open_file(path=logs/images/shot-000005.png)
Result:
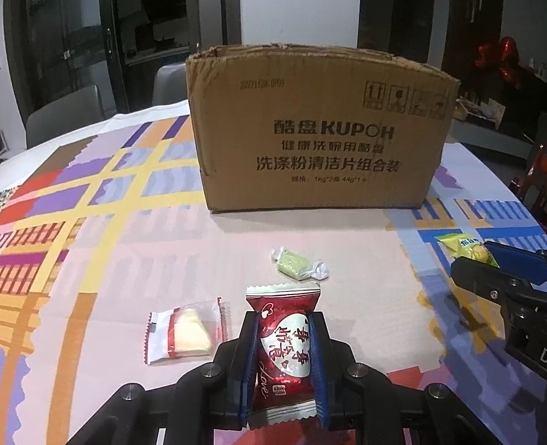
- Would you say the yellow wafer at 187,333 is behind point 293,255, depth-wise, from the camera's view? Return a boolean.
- False
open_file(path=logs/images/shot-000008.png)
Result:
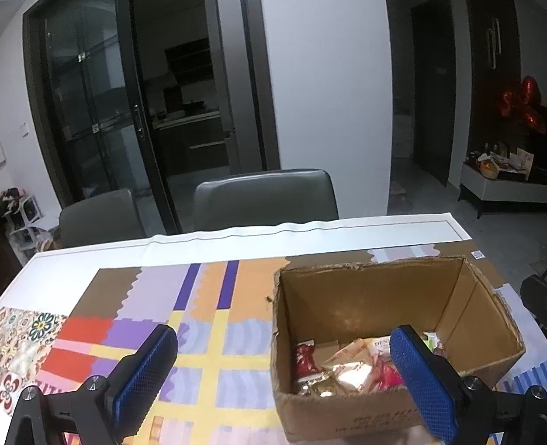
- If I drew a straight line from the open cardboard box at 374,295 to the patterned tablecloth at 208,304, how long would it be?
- 0.29m.
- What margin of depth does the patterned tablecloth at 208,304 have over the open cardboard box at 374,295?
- 0.16m.
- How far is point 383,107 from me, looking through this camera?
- 1.18m.
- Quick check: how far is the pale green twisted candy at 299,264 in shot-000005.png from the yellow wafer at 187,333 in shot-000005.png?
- 0.10m.
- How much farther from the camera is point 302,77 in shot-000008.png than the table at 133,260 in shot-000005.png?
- 0.91m.
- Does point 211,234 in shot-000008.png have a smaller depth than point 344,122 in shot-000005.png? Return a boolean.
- False
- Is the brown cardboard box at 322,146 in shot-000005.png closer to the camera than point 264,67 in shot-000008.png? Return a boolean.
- True
